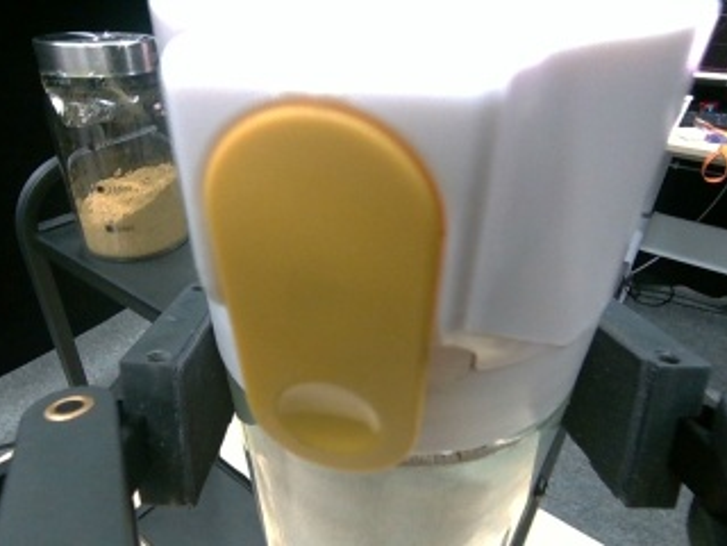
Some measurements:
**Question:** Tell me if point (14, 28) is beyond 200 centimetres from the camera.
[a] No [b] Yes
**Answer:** a

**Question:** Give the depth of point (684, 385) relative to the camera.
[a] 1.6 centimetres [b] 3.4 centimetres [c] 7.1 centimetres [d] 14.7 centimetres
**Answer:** c

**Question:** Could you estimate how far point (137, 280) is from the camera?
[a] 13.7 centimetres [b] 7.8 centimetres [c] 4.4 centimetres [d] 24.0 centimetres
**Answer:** d

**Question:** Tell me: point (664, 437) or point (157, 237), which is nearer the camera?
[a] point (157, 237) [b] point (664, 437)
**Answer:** b

